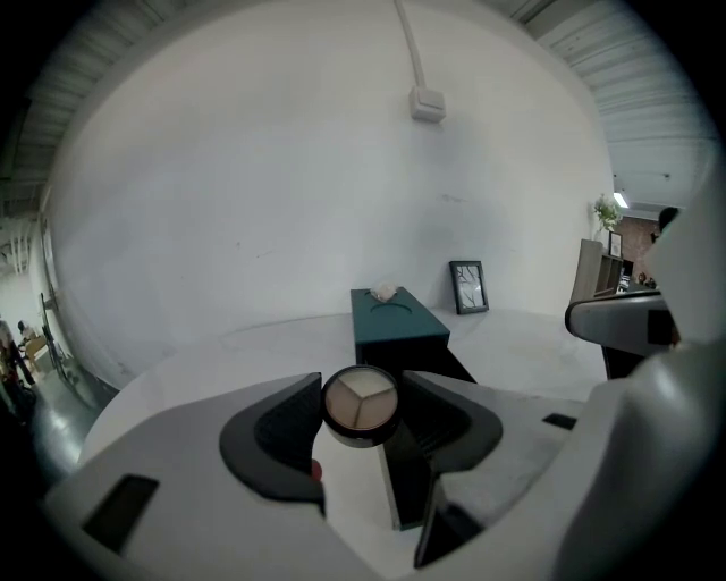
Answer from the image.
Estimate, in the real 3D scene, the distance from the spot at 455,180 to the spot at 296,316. 590 mm
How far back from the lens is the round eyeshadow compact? 85 mm
